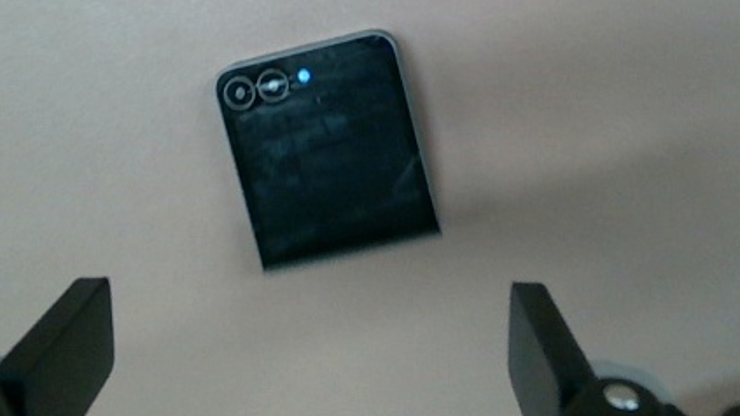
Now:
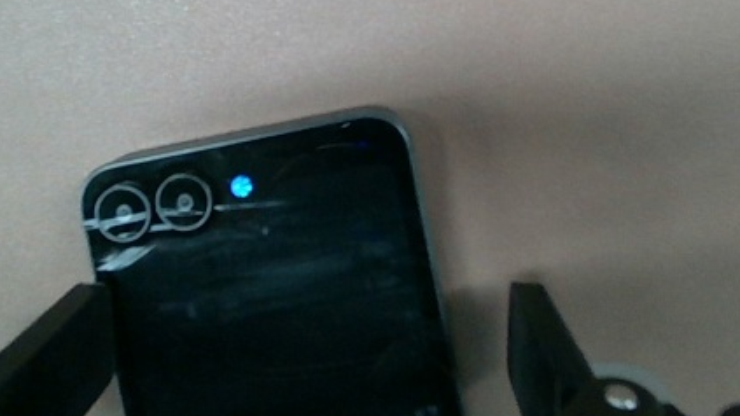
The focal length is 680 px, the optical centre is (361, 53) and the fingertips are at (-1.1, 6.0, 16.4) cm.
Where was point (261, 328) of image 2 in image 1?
[321, 159]
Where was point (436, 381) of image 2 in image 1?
[417, 182]
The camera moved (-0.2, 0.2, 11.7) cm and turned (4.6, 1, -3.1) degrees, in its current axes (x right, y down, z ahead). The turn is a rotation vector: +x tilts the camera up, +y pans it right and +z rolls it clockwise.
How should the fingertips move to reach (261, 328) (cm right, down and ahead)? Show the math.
Match in image 1: (321, 159)
Lens distortion: small
Corrected for the turn = (321, 159) rotated by (-4.6, -1, 3.1) degrees = (301, 213)
Shift in y = 213 − 328 = -115 px
Pixels from centre = 213 − 53 = 160 px
Depth = (focal length × move down − pixels from centre × move ahead) ÷ shift = (680 × 0.2 − 160 × 11.7) ÷ (-115) = (136 − 1872) ÷ (-115) = -1736 ÷ (-115) = 15.1 cm
Right of the camera = (x − centre x) × depth ÷ focal length = (261 − 361) × 15.1 ÷ 680 = -2.2 cm
Down from the camera = (y − centre y) × depth ÷ focal length = (328 − 53) × 15.1 ÷ 680 = 6.1 cm
Offset = (right, down, depth) − fingertips = (-2.2, 6.1, 15.1) − (-1.1, 6.0, 16.4) = (-1.1, 0.1, -1.3) cm
Between the fingers? yes
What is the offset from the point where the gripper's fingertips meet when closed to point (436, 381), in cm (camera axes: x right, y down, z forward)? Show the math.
Match in image 1: (417, 182)
Lens distortion: small
Corrected for the turn = (417, 182) rotated by (-4.6, -1, 3.1) degrees = (397, 242)
Shift in y = 242 − 381 = -139 px
Pixels from centre = 242 − 53 = 189 px
Depth = (focal length × move down − pixels from centre × move ahead) ÷ shift = (680 × 0.2 − 189 × 11.7) ÷ (-139) = (136 − 2211.3) ÷ (-139) = -2075.3 ÷ (-139) = 14.9 cm
Right of the camera = (x − centre x) × depth ÷ focal length = (436 − 361) × 14.9 ÷ 680 = 1.6 cm
Down from the camera = (y − centre y) × depth ÷ focal length = (381 − 53) × 14.9 ÷ 680 = 7.2 cm
Offset = (right, down, depth) − fingertips = (1.6, 7.2, 14.9) − (-1.1, 6.0, 16.4) = (2.7, 1.2, -1.5) cm
Between the fingers? maybe
